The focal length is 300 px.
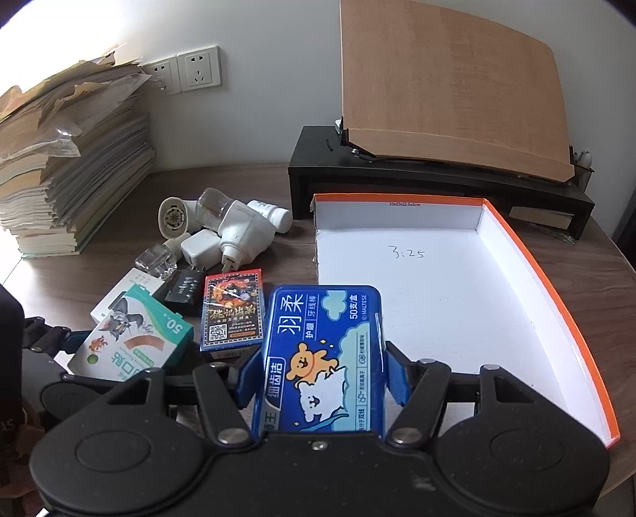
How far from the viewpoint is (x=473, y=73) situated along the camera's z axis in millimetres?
312

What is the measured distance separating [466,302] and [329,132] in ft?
1.111

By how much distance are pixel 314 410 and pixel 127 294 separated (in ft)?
0.661

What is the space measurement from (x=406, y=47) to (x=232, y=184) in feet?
1.169

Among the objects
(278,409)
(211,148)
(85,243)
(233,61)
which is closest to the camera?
(278,409)

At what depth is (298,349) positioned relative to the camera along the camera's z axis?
124 mm

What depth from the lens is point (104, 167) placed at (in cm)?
38.5

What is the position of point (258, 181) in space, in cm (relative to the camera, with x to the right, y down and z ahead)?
(-10.3, -16.4, 47.6)

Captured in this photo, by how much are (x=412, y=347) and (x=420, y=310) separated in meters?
0.044

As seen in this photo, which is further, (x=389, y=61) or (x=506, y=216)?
(x=506, y=216)

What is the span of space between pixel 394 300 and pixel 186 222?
26.6cm

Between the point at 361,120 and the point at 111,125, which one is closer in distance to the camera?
the point at 361,120

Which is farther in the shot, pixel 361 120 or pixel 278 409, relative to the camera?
pixel 361 120

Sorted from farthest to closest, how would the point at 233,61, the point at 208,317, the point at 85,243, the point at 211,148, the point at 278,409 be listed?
the point at 211,148 → the point at 233,61 → the point at 85,243 → the point at 208,317 → the point at 278,409

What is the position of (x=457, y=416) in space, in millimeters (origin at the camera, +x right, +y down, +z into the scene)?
(103, 104, 188)

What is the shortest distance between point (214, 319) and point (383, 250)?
0.658 ft

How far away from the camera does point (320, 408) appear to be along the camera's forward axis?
10.8 cm

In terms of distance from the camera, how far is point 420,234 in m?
0.355

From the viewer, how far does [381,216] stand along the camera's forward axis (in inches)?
14.01

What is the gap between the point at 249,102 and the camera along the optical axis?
468 mm

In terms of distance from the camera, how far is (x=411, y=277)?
30.4 cm

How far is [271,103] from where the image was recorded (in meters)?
0.469

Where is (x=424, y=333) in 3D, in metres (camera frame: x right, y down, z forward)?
(0.094, 0.049, 0.253)
